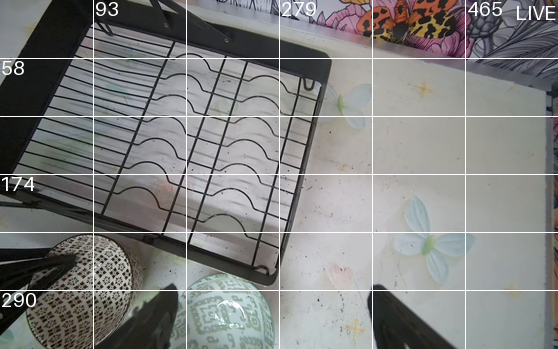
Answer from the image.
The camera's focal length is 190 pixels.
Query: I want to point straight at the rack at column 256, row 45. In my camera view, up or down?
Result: up
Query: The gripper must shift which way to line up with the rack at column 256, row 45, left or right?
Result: left
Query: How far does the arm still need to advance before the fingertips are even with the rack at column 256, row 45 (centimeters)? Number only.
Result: 27.3
